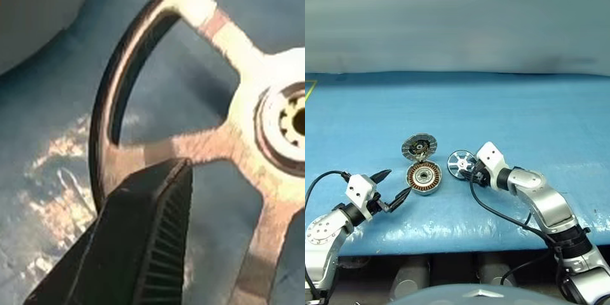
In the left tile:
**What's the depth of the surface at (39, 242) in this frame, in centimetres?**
about 13.4 cm

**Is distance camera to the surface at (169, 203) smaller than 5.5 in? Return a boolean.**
true

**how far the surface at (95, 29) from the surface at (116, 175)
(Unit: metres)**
about 0.055 m

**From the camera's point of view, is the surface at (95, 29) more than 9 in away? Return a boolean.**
false

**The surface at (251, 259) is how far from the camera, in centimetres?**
about 10.9 cm

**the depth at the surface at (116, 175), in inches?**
about 4.7 in

